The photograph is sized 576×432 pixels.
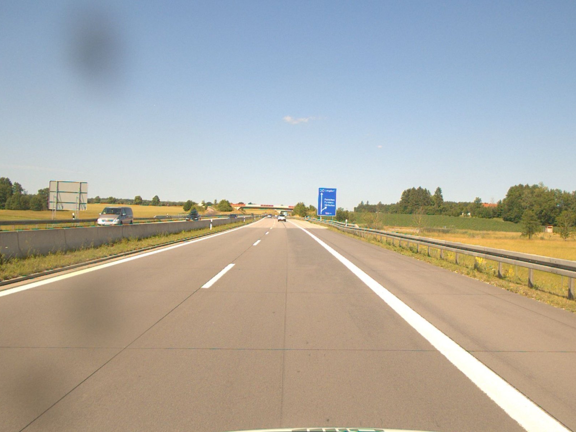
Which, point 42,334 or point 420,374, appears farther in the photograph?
point 42,334

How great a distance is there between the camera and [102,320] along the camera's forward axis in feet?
27.6

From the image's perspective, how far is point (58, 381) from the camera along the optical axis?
213 inches

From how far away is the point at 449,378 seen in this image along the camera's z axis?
20.4ft

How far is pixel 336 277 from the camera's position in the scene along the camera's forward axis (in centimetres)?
1458

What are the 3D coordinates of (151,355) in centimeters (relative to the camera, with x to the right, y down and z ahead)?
(-148, 145, 635)

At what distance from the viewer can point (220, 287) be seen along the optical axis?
12.3 m

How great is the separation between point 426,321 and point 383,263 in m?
10.6

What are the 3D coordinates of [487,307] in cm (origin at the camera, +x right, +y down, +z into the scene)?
(340, 150, 982)

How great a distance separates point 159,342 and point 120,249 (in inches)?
652

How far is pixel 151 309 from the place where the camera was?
948cm

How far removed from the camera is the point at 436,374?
5.67m

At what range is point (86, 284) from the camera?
12.8m

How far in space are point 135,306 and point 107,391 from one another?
4.70m

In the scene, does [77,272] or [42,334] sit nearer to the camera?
[42,334]

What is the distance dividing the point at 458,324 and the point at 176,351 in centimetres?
403

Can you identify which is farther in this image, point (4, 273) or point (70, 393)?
point (4, 273)

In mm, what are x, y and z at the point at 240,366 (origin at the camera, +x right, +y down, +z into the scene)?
(-489, 1486, 6048)

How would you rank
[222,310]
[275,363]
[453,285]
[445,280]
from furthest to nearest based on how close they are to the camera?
[445,280] → [453,285] → [222,310] → [275,363]

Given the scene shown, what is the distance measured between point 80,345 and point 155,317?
1.87 m

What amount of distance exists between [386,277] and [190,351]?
8.86 m

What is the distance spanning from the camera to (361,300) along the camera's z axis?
10.5m

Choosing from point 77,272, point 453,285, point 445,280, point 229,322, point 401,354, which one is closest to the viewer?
point 401,354
